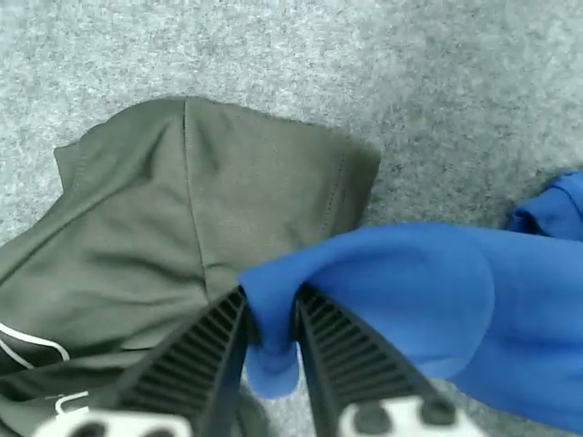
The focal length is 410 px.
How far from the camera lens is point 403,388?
84 millimetres

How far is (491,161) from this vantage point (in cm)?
19.6

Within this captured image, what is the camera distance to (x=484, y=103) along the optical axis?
0.624 ft

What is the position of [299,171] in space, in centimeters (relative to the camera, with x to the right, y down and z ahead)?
(0.8, -2.1, 19.9)

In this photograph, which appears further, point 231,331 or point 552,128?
point 552,128

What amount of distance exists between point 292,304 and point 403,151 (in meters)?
0.108

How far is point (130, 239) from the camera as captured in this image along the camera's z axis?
19.5cm

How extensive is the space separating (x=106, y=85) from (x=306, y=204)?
11.2 centimetres

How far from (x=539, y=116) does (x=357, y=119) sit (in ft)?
0.269

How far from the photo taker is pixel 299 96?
197 mm

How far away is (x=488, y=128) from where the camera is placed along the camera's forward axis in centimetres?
19.2

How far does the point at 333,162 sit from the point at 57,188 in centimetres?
13.8

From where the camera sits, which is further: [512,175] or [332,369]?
[512,175]

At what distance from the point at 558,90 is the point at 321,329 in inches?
6.48

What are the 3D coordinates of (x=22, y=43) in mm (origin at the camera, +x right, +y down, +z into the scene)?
(-124, -81, 197)

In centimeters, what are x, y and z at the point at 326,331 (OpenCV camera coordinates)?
(1.1, 2.9, 10.1)

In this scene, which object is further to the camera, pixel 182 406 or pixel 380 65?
pixel 380 65

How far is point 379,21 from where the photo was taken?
18.9 cm

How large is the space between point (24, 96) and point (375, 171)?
0.174m

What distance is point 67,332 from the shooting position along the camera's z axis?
0.204 m

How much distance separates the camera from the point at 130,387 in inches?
3.29
